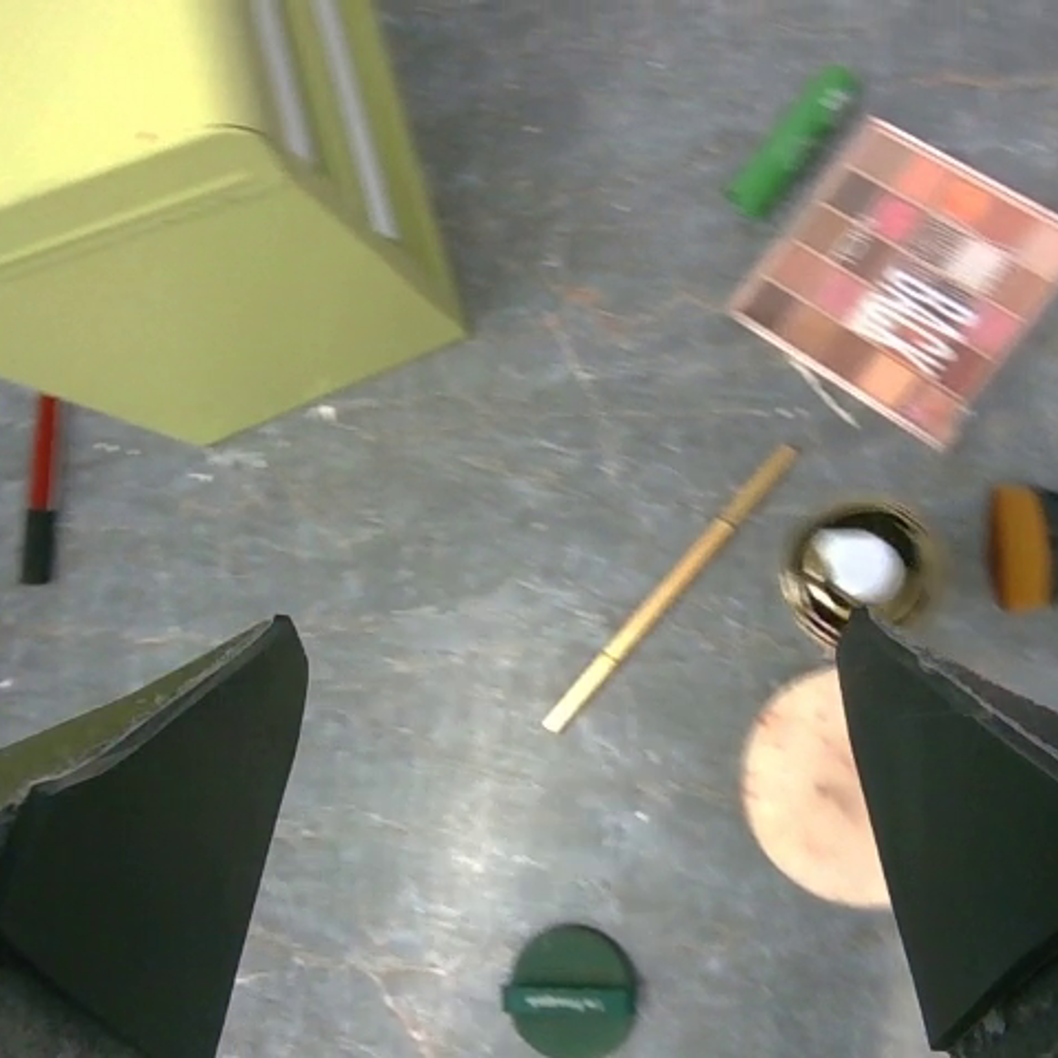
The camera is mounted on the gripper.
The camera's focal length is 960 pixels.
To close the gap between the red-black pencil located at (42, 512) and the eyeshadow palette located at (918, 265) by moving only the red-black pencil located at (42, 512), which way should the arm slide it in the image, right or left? right
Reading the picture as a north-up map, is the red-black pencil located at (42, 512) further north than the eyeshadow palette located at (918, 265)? no
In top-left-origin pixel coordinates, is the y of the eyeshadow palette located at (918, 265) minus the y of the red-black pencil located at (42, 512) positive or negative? negative
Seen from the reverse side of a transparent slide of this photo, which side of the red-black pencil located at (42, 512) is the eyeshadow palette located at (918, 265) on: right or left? left
